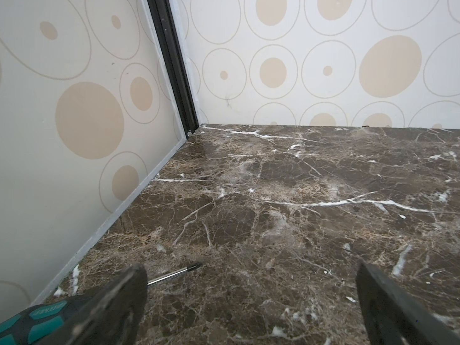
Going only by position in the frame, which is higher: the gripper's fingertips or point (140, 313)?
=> The gripper's fingertips.
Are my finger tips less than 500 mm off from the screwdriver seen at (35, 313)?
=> Yes.
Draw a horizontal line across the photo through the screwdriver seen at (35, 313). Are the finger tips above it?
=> Yes.
